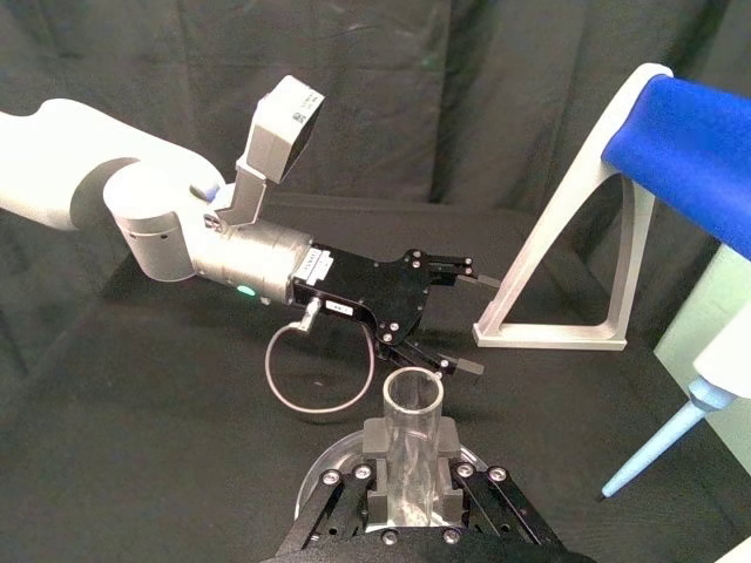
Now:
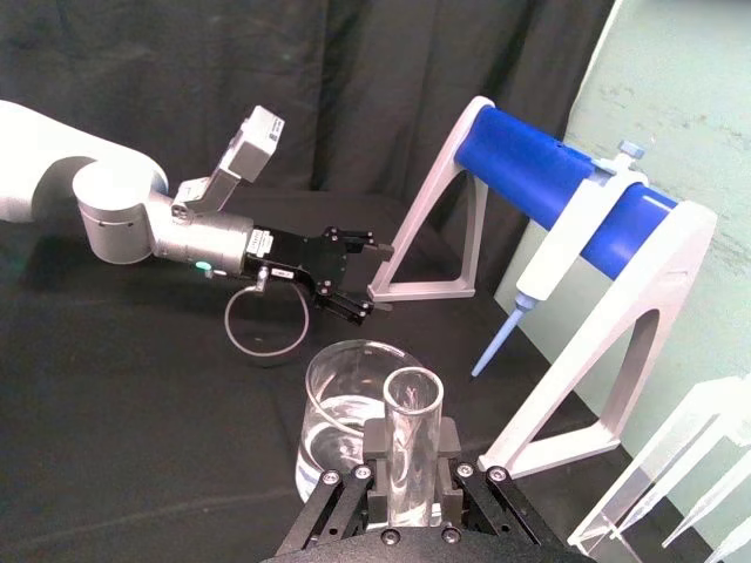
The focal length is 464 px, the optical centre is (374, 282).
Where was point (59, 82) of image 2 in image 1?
[179, 92]
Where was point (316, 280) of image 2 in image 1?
[379, 322]
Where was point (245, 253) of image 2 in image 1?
[293, 279]
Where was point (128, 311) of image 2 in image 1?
[186, 332]
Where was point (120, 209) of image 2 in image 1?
[148, 218]
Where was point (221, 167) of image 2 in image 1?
[239, 163]
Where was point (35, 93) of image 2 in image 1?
[160, 104]
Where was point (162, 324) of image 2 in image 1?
[216, 351]
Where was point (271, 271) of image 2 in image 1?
[325, 304]
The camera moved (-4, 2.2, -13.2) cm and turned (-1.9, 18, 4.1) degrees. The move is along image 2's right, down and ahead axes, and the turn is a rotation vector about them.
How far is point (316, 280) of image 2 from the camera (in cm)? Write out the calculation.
In image 1: (379, 322)
Lens distortion: small
Without the rotation = (379, 322) rotated by (1.9, -18, -4.1) degrees = (232, 313)
Disparity in x = 232 - 316 = -84 px
Pixels from centre = 232 - 374 = -142 px
Depth = (focal length × move right - pixels from centre × move ahead) / disparity = (464 × (-4) - (-142) × (-13.2)) / (-84) = (-1856 - 1874.4) / (-84) = -3730.4 / (-84) = 44.4 cm
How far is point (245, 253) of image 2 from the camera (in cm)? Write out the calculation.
In image 1: (293, 279)
Lens distortion: small
Without the rotation = (293, 279) rotated by (1.9, -18, -4.1) degrees = (128, 274)
Disparity in x = 128 - 245 = -117 px
Pixels from centre = 128 - 374 = -246 px
Depth = (focal length × move right - pixels from centre × move ahead) / disparity = (464 × (-4) - (-246) × (-13.2)) / (-117) = (-1856 - 3247.2) / (-117) = -5103.2 / (-117) = 43.6 cm
